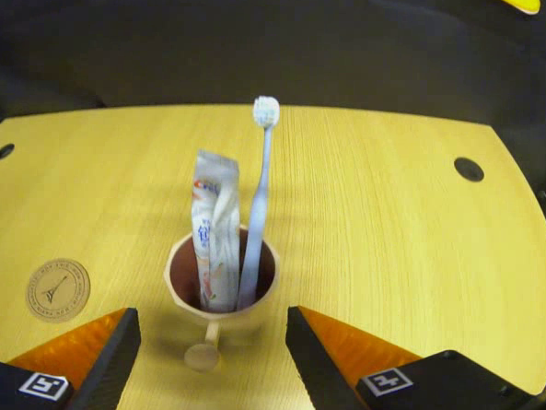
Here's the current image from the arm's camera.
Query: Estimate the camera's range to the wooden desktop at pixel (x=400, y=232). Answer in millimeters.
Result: 324 mm
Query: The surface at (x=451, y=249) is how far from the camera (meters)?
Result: 0.308 m
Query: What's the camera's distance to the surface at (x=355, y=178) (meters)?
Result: 0.374 m
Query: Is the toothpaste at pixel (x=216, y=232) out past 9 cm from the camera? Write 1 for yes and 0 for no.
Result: 1
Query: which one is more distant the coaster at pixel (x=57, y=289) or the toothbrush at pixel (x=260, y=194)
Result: the coaster
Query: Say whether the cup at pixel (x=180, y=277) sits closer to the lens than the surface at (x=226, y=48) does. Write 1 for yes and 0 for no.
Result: 1
